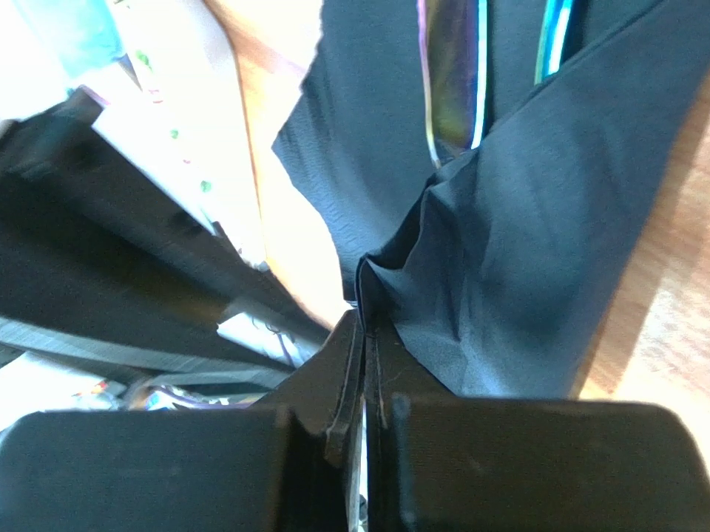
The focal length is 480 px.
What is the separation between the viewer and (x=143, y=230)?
0.458 ft

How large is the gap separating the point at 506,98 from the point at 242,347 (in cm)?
10.2

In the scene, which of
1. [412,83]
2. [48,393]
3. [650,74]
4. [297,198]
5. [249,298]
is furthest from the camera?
[48,393]

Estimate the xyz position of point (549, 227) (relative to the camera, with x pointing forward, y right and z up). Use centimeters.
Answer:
(10.1, 4.2, 0.8)

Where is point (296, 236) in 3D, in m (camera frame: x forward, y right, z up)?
(0.327, -0.040, 0.021)

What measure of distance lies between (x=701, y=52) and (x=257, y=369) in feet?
0.43

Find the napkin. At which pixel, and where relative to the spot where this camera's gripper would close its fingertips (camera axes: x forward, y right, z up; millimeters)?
(521, 221), offset (-42, 35, 27)

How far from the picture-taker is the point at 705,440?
0.10m

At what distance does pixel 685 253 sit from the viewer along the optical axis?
0.276ft

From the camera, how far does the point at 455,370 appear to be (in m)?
0.16

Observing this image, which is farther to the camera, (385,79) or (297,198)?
(297,198)

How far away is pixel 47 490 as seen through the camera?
0.101ft

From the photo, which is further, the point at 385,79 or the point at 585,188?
the point at 385,79

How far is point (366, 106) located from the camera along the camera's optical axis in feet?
0.48

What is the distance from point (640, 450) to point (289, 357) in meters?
0.13

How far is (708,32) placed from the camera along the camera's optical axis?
0.210 feet

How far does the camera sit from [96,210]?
0.437 ft

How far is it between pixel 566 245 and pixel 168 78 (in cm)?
39.8
